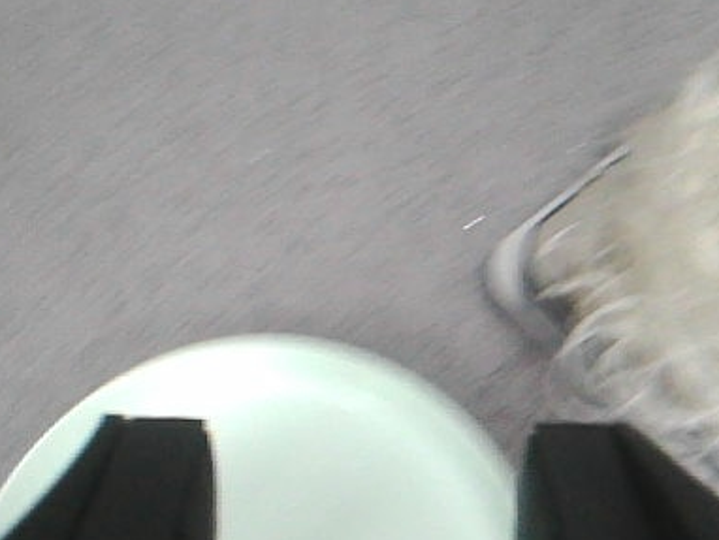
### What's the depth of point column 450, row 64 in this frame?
42.9cm

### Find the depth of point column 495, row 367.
35.0cm

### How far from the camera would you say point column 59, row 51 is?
43.9cm

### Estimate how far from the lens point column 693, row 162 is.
28.1cm

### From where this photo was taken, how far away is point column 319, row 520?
32.1cm

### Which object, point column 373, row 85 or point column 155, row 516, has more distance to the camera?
point column 373, row 85

